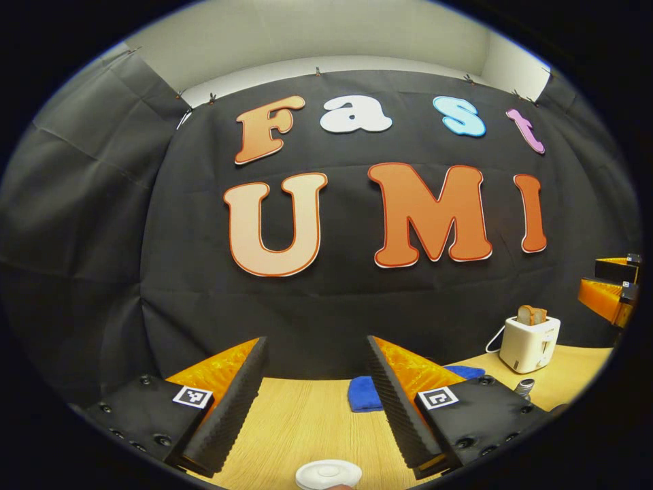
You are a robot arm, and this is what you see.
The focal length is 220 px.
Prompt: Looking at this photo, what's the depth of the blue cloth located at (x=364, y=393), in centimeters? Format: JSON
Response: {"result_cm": 43.2}

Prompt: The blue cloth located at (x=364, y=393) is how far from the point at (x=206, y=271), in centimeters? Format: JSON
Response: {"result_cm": 60.0}

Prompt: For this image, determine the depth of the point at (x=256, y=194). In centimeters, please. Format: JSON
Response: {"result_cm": 61.0}

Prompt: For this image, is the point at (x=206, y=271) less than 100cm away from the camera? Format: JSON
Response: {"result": true}

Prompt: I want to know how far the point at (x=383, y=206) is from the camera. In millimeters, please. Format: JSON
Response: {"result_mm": 568}

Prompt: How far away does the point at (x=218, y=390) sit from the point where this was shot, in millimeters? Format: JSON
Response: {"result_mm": 68}

